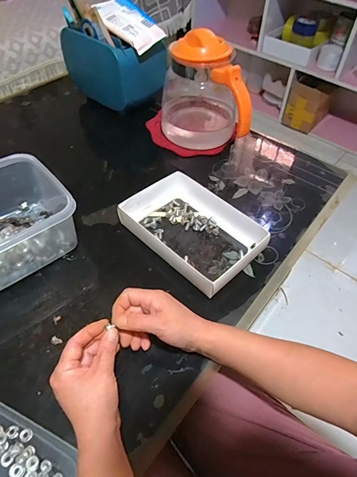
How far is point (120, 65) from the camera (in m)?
0.657
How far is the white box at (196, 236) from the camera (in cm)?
52.3
